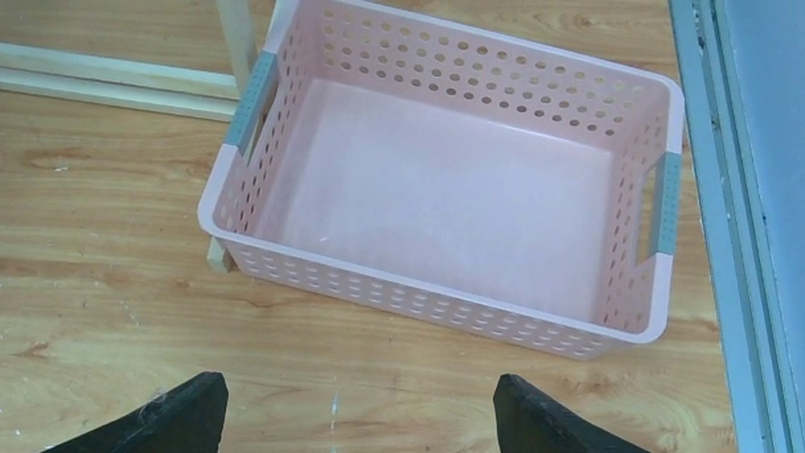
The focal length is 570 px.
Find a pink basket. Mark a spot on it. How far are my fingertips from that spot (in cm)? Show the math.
Where the fingertips would meet: at (359, 388), depth ≈ 14.9 cm
Pink basket: at (423, 190), depth ≈ 45.6 cm
Ahead = object depth - fingertip depth = 45.6 - 14.9 = 30.7 cm
Right of the fingertips ≈ 3.9 cm
Down from the fingertips ≈ -11.8 cm
Distance = √(ahead² + right² + down²) = √(30.7² + 3.9² + (-11.8)²) = 33.1 cm
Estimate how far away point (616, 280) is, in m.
0.410
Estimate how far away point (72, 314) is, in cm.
40.8
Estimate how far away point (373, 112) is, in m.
0.477
